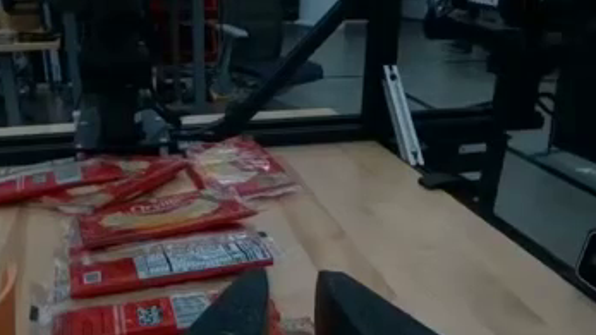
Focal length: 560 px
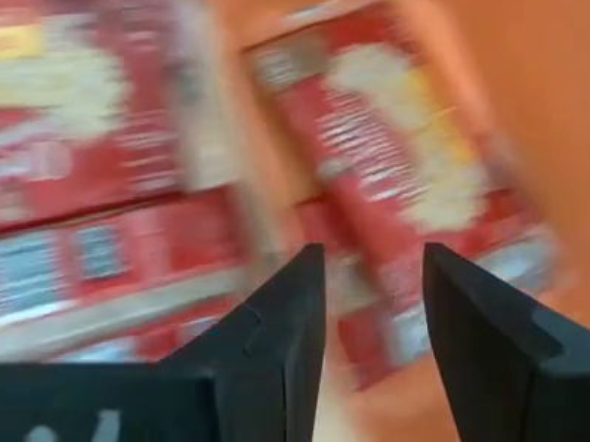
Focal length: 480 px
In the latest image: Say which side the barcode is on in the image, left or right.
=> left
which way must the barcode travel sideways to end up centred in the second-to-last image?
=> right
